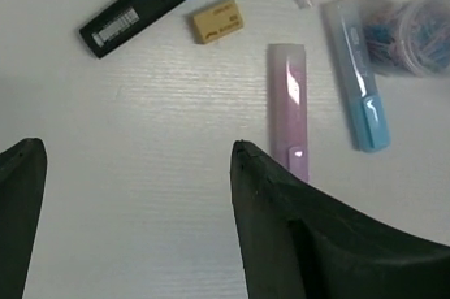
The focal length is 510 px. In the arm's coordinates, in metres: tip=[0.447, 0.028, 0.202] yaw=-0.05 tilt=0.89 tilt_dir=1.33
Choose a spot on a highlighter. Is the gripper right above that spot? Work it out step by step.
Highlighter: at (150, 0)
Spot straight below the gripper: (79, 112)
Error right in the picture ≈ 0.045 m
Error up in the picture ≈ 0.075 m
Picture right, in the arm's axes = (cos(yaw), sin(yaw)) = (cos(-0.05), sin(-0.05)) = (0.999, -0.050)
Picture up, in the arm's axes = (-sin(yaw), cos(yaw)) = (0.050, 0.999)
Move = error right · picture right + error up · picture up = 0.045 · (0.999, -0.050) + 0.075 · (0.050, 0.999) = (0.049, 0.073) m
Target = tip + move = (0.447, 0.028) + (0.049, 0.073) = (0.496, 0.101) m
Length of the move = √(0.049² + 0.073²) = 0.088 m
Lined up (within 0.02 m)? 0.088 ≥ 0.02, so no
